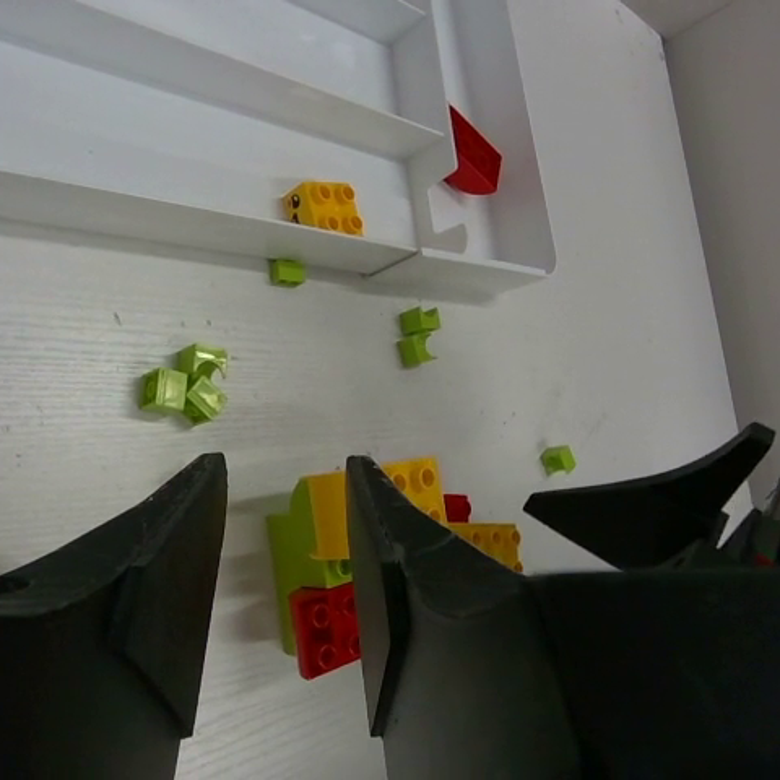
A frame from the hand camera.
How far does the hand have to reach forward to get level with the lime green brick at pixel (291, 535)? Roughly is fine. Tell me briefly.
Close to 2 inches.

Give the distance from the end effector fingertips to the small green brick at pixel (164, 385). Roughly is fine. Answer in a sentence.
The gap is 5 inches.

